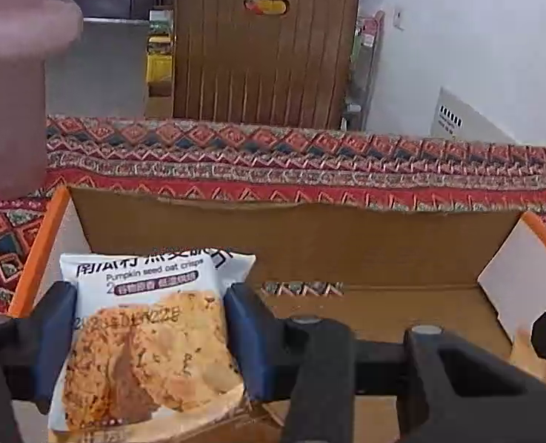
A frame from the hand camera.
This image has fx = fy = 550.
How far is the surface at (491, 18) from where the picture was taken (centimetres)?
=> 132.0
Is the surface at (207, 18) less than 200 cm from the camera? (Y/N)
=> Y
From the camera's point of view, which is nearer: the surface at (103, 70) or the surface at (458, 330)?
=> surface at (458, 330)
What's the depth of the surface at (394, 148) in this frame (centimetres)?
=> 64.6
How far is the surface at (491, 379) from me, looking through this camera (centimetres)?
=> 8.9
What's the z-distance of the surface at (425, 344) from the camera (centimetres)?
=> 9.8
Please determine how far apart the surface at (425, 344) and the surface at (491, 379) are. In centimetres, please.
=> 1.5
